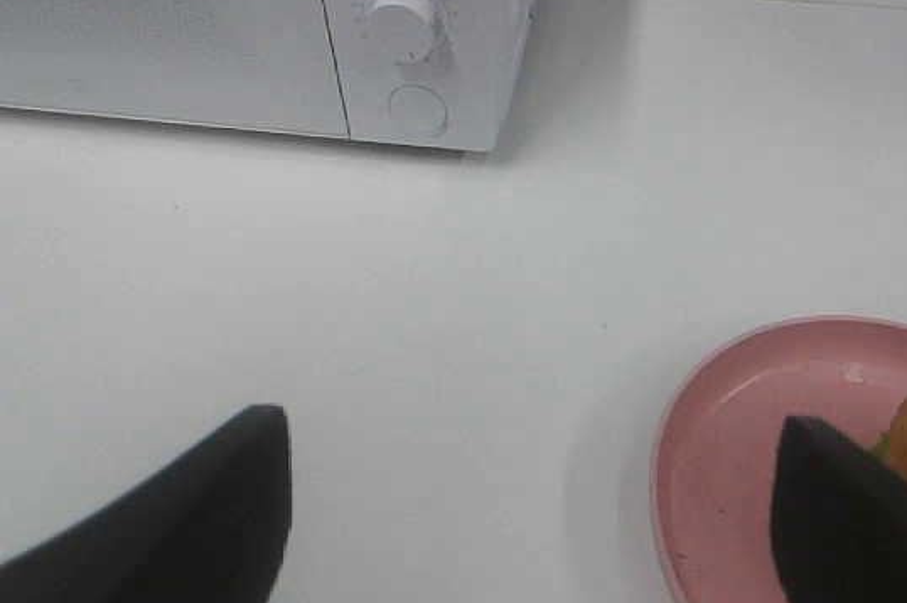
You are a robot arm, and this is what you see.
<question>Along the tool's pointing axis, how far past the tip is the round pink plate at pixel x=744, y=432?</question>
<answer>About 9.6 inches.</answer>
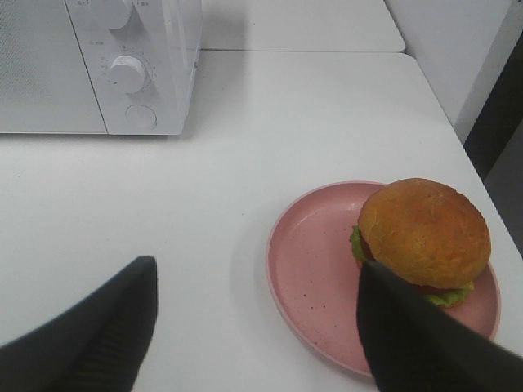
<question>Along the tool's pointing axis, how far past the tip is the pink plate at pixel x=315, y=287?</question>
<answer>About 8.4 inches.</answer>
